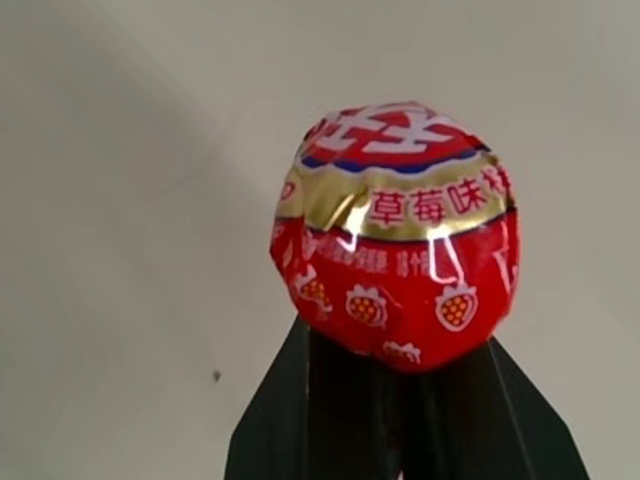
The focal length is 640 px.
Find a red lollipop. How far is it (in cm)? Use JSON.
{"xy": [395, 235], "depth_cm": 6.5}
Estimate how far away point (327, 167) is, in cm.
7.2
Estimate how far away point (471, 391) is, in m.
0.068
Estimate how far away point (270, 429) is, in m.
0.066
